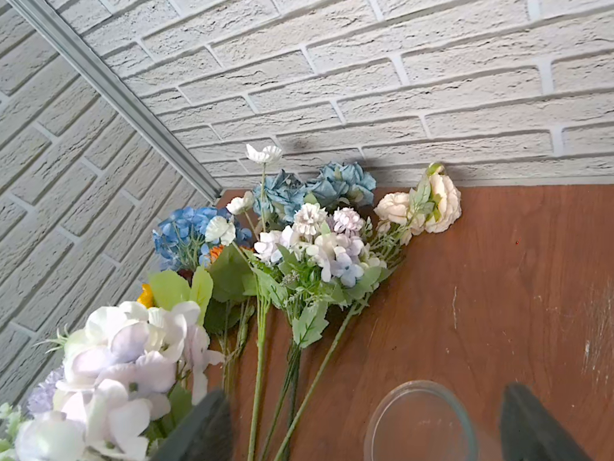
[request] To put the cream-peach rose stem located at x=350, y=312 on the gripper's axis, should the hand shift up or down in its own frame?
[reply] Go down.
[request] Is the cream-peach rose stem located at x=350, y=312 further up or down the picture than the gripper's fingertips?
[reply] The cream-peach rose stem located at x=350, y=312 is further up in the picture.
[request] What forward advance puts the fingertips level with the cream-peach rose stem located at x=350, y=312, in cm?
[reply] 33.5 cm more.
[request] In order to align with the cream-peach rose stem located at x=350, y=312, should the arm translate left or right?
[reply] The cream-peach rose stem located at x=350, y=312? left.
